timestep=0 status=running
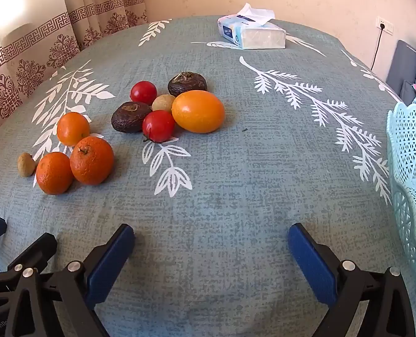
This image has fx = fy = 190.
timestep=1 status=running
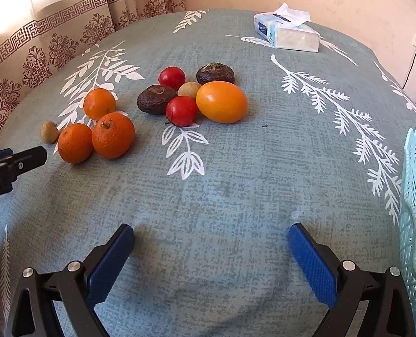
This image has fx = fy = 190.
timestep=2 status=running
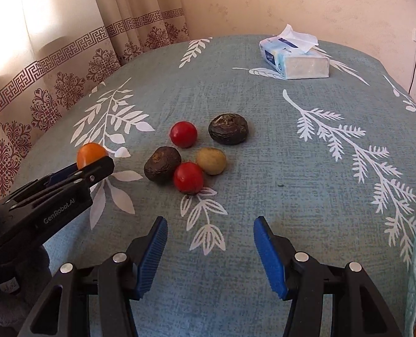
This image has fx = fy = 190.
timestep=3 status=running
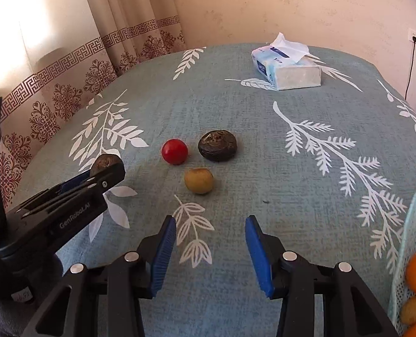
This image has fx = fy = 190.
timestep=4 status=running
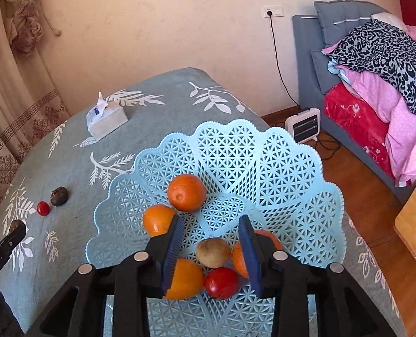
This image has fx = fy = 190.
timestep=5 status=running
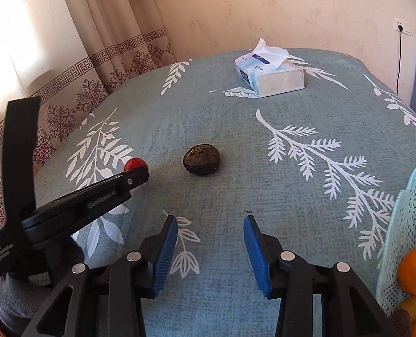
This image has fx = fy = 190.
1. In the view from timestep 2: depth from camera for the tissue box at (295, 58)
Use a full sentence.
The camera depth at the tissue box at (295, 58) is 24.1 cm.
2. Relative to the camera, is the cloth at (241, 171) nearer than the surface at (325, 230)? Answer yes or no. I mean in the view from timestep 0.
No.
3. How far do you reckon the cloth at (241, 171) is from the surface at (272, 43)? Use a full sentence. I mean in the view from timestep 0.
The distance of the cloth at (241, 171) from the surface at (272, 43) is about 28.3 cm.
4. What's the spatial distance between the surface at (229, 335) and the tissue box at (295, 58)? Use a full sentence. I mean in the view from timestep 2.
The surface at (229, 335) and the tissue box at (295, 58) sit about 34.3 cm from each other.
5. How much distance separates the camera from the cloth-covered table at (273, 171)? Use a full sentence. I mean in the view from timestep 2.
The camera sees the cloth-covered table at (273, 171) at a depth of 16.6 cm.
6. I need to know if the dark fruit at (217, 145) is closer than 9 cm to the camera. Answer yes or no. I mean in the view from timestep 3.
No.
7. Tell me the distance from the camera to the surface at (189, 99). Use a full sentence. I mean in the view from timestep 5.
The surface at (189, 99) appears at a camera distance of 35.7 cm.
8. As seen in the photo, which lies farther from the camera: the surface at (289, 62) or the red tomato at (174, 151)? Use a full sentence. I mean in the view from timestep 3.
Comparing the red tomato at (174, 151) and the surface at (289, 62), the more distant object is the surface at (289, 62).
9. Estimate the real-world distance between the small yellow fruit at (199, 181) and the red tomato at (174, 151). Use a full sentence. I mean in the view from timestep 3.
The actual distance between the small yellow fruit at (199, 181) and the red tomato at (174, 151) is close to 5.3 cm.
